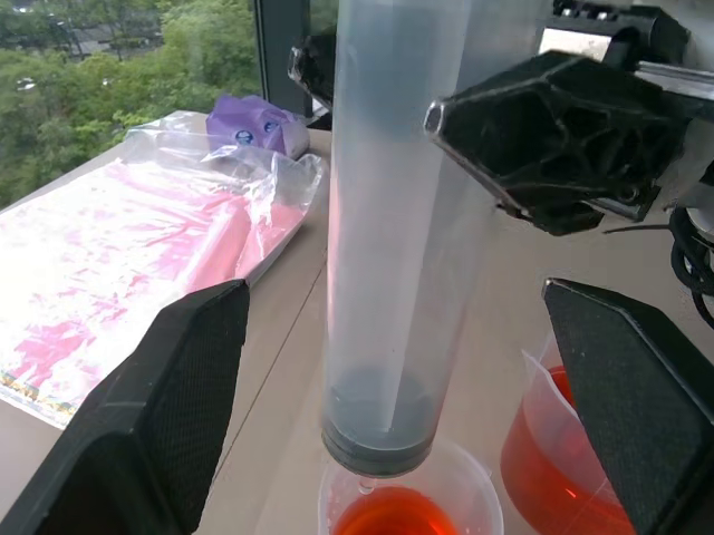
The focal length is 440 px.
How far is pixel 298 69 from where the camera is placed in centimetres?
10.9

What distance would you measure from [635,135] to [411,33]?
50 millimetres

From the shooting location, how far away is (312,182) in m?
0.49

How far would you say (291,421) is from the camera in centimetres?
28.1

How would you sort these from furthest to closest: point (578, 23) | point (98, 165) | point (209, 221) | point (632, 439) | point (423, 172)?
point (98, 165) → point (209, 221) → point (578, 23) → point (423, 172) → point (632, 439)

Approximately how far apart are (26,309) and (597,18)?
39.2 cm

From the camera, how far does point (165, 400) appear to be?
6.1cm

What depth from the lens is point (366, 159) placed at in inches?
3.87

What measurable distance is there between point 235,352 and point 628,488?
0.07m

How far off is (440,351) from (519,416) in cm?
13.8

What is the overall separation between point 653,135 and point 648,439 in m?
0.06

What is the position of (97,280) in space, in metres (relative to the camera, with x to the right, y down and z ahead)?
(-0.213, 0.008, 0.360)

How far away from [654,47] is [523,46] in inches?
1.92

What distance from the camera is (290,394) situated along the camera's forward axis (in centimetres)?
29.8

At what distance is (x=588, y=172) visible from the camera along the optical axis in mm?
88

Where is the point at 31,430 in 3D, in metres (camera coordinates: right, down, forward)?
(-0.200, 0.098, 0.268)

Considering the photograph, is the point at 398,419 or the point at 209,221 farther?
the point at 209,221

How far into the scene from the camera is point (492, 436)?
273 mm

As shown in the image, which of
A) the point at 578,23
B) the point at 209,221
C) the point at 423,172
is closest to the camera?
the point at 423,172

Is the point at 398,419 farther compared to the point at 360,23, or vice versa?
the point at 398,419

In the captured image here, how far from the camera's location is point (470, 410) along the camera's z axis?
0.29 meters

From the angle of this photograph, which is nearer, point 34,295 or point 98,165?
point 34,295

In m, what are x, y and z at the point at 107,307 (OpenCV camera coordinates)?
(-0.191, 0.028, 0.335)
